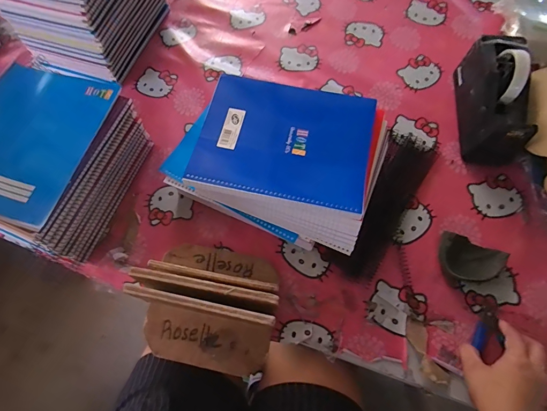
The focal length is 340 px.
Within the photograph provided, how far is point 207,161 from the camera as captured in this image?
488 mm

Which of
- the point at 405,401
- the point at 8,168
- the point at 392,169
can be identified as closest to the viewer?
the point at 8,168

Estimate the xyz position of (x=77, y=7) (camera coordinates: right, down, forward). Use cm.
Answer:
(-32.6, -32.8, 53.0)

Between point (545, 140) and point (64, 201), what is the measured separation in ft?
2.406

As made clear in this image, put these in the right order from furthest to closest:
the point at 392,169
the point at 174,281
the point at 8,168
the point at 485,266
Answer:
the point at 392,169 → the point at 485,266 → the point at 8,168 → the point at 174,281

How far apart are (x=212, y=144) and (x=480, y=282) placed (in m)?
0.453

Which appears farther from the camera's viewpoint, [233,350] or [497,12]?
[497,12]

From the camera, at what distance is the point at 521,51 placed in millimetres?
583

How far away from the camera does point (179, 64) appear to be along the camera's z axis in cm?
69.8

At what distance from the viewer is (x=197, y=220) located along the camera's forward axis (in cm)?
56.8

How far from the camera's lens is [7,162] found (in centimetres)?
47.2

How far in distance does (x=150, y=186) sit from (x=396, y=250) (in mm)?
428

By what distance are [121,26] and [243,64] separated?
0.823 ft

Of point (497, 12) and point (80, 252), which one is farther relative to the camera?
point (497, 12)

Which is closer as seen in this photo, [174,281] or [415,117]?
[174,281]

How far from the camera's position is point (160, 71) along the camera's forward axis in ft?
2.253

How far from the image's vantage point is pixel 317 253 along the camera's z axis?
1.820ft

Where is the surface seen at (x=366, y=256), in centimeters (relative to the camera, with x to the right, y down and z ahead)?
(14.5, 8.0, 55.2)

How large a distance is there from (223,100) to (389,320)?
0.421 m

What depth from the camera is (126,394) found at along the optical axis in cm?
49.9

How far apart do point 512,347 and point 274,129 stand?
1.396 ft

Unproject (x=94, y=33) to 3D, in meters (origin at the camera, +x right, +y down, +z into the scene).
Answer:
(-0.319, -0.304, 0.569)

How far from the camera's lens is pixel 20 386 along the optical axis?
3.651 feet
